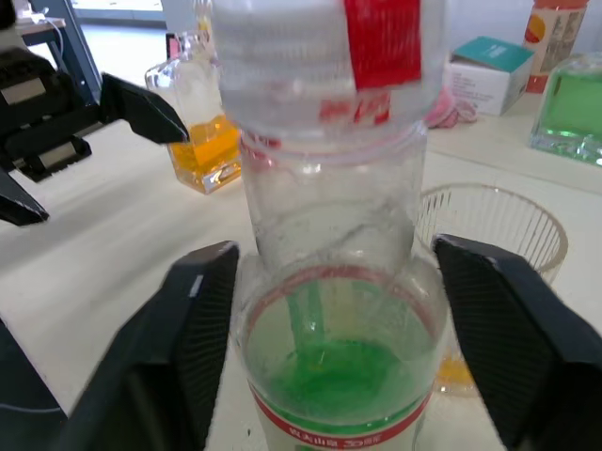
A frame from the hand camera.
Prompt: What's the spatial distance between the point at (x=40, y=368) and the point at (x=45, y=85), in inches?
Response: 6.8 inches

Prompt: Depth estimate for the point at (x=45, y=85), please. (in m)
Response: 0.193 meters

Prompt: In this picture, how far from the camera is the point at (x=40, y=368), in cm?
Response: 23.1 centimeters

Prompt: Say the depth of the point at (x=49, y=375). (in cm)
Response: 22.8 centimeters

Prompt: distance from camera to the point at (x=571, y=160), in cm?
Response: 38.3 centimeters

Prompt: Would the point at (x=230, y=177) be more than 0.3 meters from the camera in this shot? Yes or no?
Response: yes

